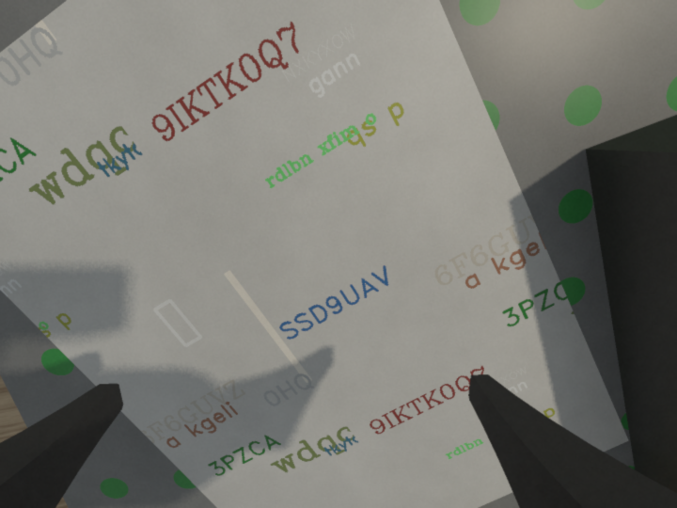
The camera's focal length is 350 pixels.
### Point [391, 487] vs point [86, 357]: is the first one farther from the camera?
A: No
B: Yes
B

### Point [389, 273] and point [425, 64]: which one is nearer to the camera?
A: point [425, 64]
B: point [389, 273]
A

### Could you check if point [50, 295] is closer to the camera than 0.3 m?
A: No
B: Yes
B

